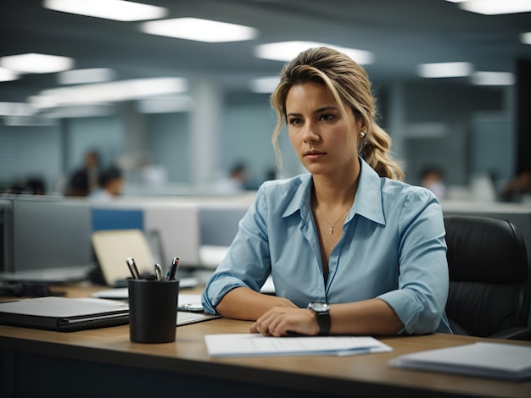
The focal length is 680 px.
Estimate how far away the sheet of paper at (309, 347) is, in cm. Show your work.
Opposite edges: (205, 344), (389, 346)
True size across the view ≈ 33.6 cm
Apparent size = √((389 − 205)² + (346 − 344)²) = 184 px
Distance = focal length × true size / apparent size = 680 × 33.6 / 184 = 124.2 cm
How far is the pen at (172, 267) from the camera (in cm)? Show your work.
Opposite edges: (175, 257), (170, 280)
True size across the view ≈ 4.8 cm
Apparent size = √((175 − 170)² + (280 − 257)²) = 24 px
Distance = focal length × true size / apparent size = 680 × 4.8 / 24 = 136.0 cm
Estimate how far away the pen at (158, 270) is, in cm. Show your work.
Opposite edges: (156, 263), (160, 280)
True size across the view ≈ 3.5 cm
Apparent size = √((160 − 156)² + (280 − 263)²) = 17 px
Distance = focal length × true size / apparent size = 680 × 3.5 / 17 = 140.0 cm
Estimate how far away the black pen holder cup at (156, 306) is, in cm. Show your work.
Opposite edges: (153, 279), (153, 343)
True size across the view ≈ 12.2 cm
Apparent size = 343 − 279 = 64 px
Distance = focal length × true size / apparent size = 680 × 12.2 / 64 = 129.6 cm
